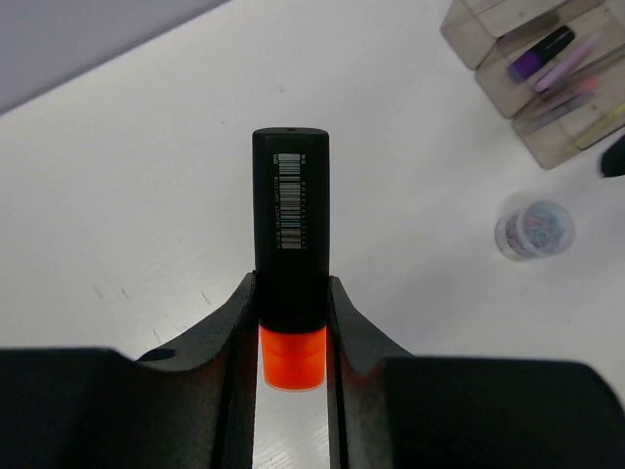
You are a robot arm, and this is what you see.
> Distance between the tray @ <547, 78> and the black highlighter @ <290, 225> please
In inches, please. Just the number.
19.7
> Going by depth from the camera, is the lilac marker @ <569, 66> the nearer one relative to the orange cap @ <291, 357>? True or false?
false
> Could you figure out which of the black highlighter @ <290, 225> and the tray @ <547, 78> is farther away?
tray
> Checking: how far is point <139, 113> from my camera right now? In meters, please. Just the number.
0.456
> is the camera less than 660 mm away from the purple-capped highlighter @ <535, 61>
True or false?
true
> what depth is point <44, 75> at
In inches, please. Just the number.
17.3
